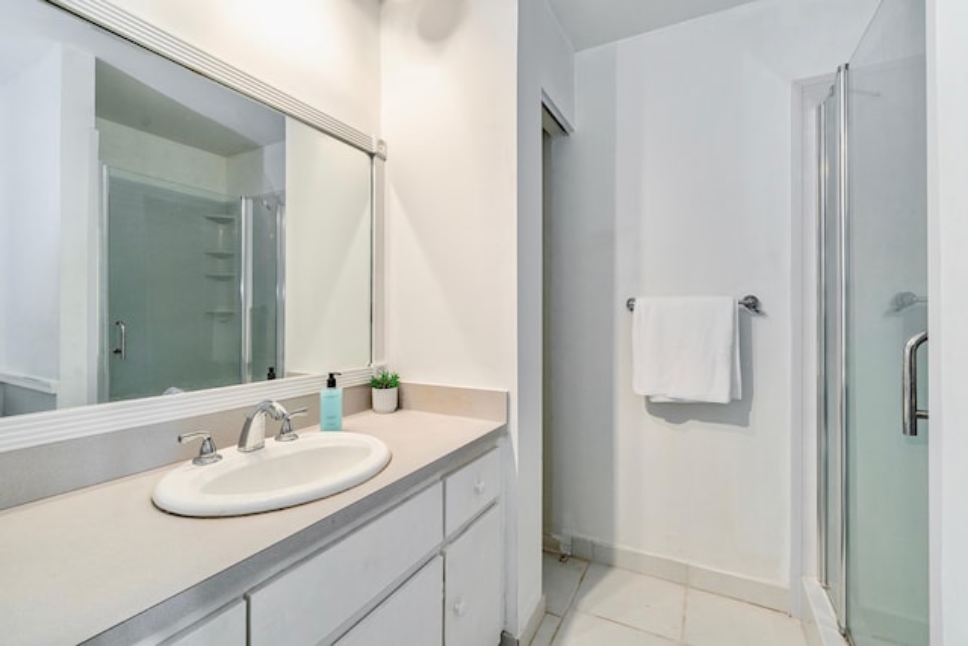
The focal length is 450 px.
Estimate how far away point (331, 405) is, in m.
1.29
